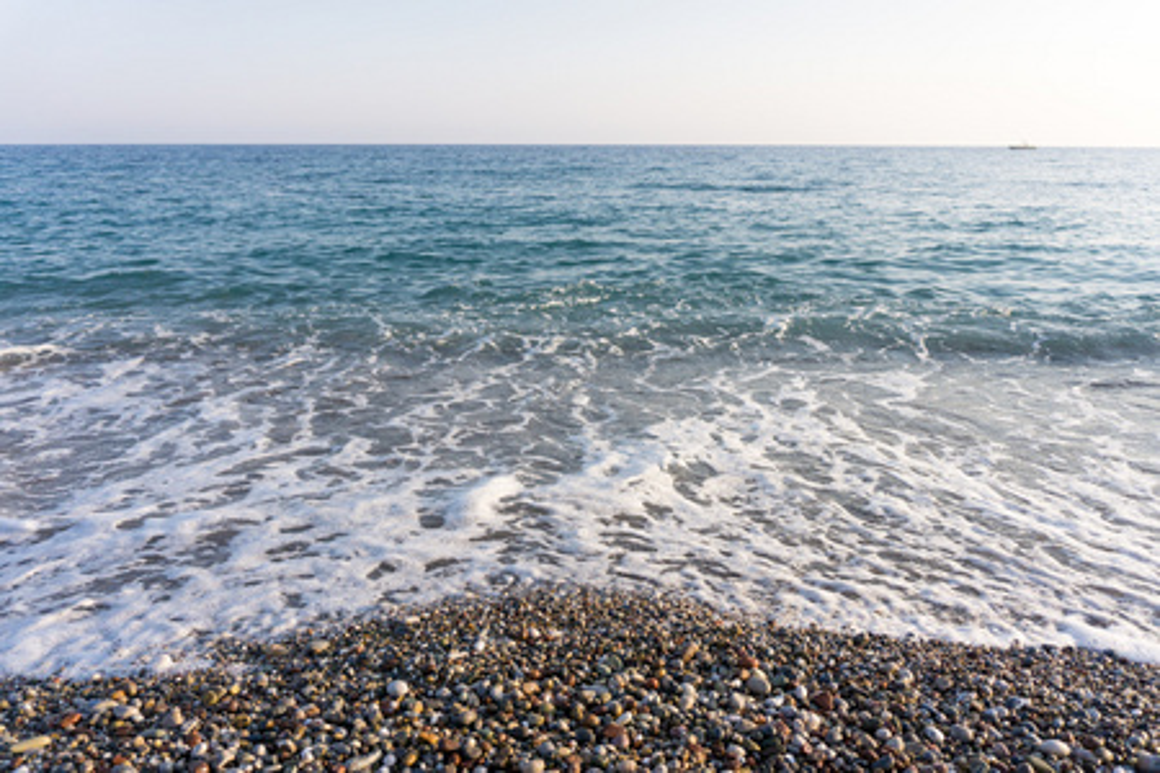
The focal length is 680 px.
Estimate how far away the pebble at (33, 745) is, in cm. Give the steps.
Edges: (9, 750), (52, 740)
Actual span ≈ 22.1 cm
Apparent span = √((52 - 9)² + (750 - 740)²) = 44 px
Distance = focal length × actual span / apparent span = 680 × 22.1 / 44 = 341.5 cm
